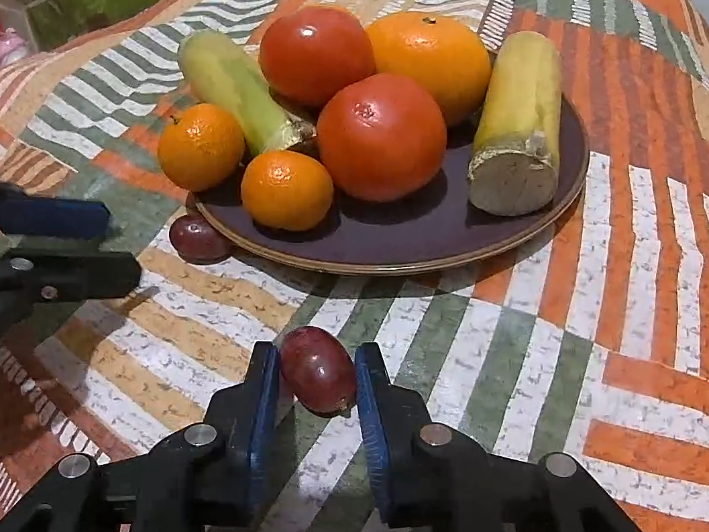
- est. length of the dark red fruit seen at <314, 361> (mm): 28
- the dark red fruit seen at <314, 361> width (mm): 19
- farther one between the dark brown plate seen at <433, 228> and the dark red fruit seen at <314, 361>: dark brown plate
